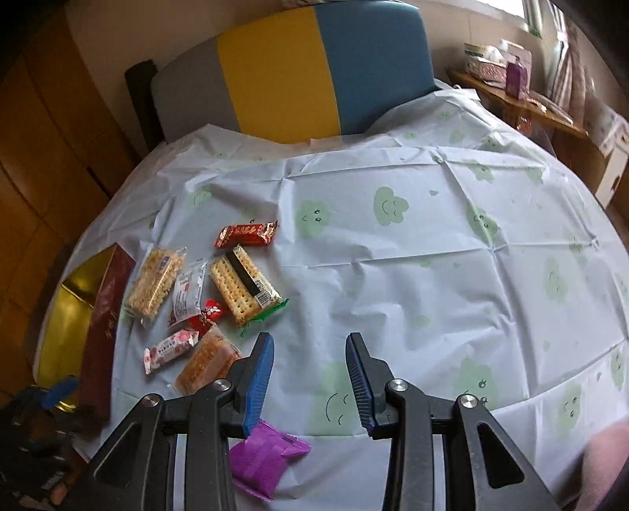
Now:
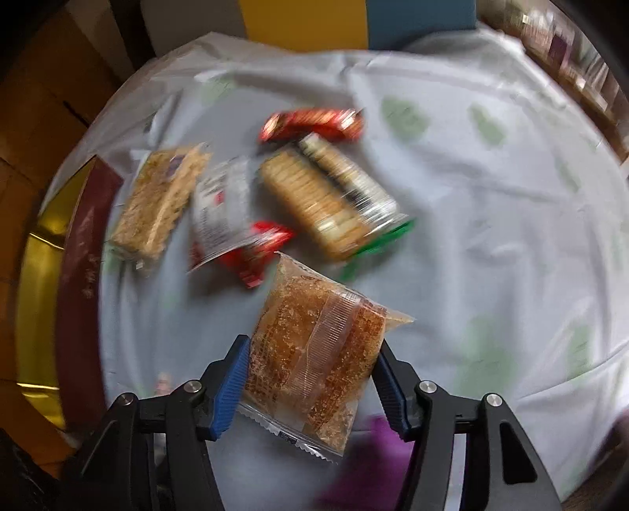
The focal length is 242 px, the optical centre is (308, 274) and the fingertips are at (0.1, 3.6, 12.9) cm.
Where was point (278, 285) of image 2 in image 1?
[204, 339]
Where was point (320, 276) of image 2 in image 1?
[223, 336]
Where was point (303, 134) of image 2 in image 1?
[238, 242]
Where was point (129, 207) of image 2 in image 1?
[137, 285]
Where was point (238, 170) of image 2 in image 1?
[199, 268]
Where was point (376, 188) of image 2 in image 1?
[267, 280]
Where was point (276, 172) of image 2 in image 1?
[217, 271]
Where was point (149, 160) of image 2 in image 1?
[150, 255]
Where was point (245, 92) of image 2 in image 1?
[214, 203]
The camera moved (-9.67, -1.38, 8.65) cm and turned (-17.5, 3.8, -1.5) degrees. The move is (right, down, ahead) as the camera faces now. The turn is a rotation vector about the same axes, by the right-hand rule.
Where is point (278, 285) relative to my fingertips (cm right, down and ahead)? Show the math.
Same point in image 1: (204, 339)
Lens distortion: too large to triangulate
Depth by eye ≈ 12.0 cm
Right of the camera = (x - centre x) · depth / focal length = (278 - 308) · 12.0 / 242 = -1.5 cm
Down from the camera = (y - centre y) · depth / focal length = (285 - 274) · 12.0 / 242 = 0.5 cm
Offset = (right, down, depth) - fingertips = (-1.5, 0.5, 12.0) - (0.1, 3.6, 12.9) = (-1.6, -3.1, -0.9) cm
Between the fingers? no
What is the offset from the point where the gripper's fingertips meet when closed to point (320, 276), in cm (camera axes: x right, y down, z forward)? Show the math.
Same point in image 1: (223, 336)
Lens distortion: too large to triangulate
Depth by eye ≈ 11.5 cm
Right of the camera = (x - centre x) · depth / focal length = (320 - 308) · 11.5 / 242 = 0.6 cm
Down from the camera = (y - centre y) · depth / focal length = (276 - 274) · 11.5 / 242 = 0.1 cm
Offset = (right, down, depth) - fingertips = (0.6, 0.1, 11.5) - (0.1, 3.6, 12.9) = (0.5, -3.5, -1.4) cm
Between the fingers? no
